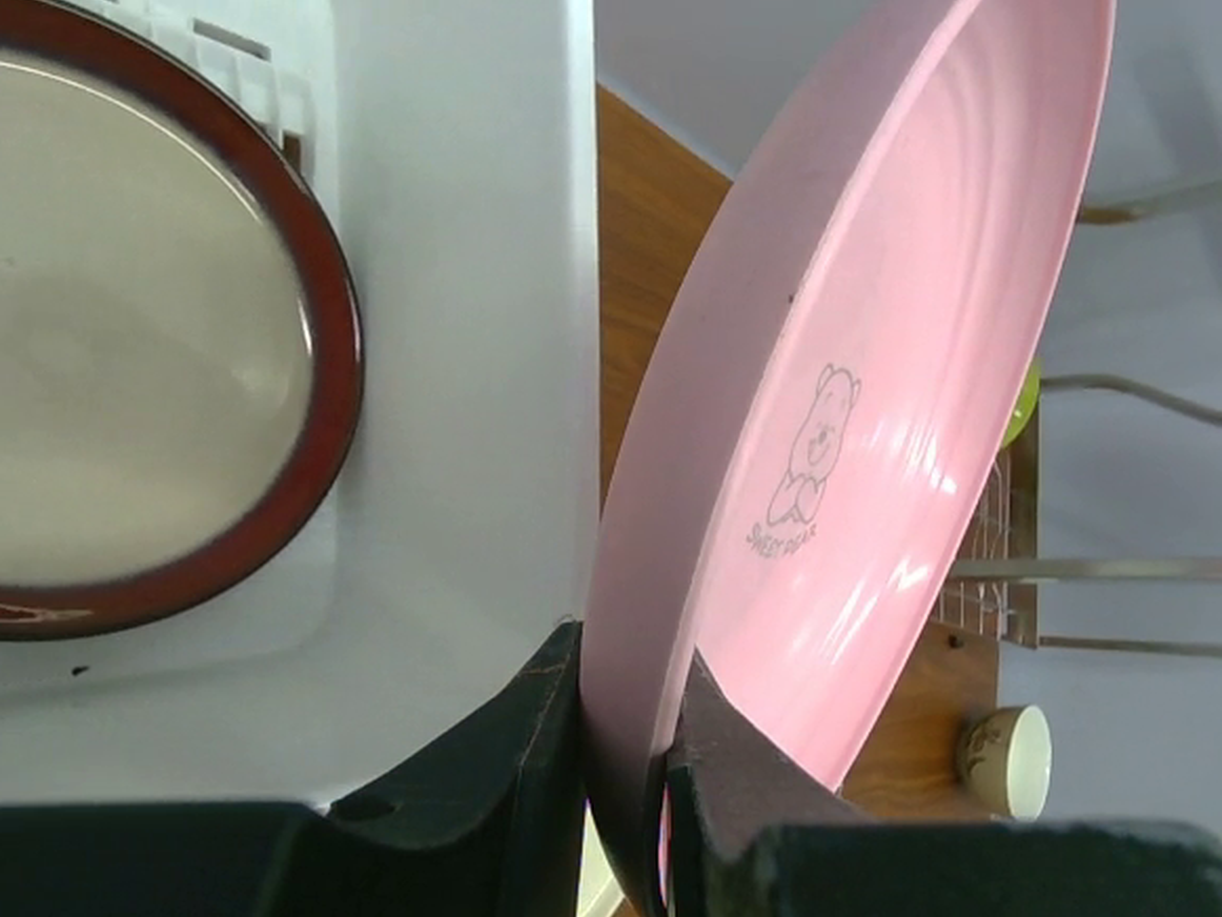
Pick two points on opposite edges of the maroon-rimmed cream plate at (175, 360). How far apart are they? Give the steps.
Physical span ≈ 19.1 cm
Opposite edges: (173, 59), (173, 613)
Span in pixels = 613 − 59 = 554 px
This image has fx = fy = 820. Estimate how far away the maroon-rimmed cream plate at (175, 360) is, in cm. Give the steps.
Depth = focal length × physical span / span in pixels = 820 × 19.1 / 554 = 28.3 cm
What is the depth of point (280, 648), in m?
0.333
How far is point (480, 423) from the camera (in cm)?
29.4
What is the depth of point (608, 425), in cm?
50.3
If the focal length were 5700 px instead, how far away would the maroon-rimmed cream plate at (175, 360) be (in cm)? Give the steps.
Depth = focal length × physical span / span in pixels = 5700 × 19.1 / 554 = 196.5 cm
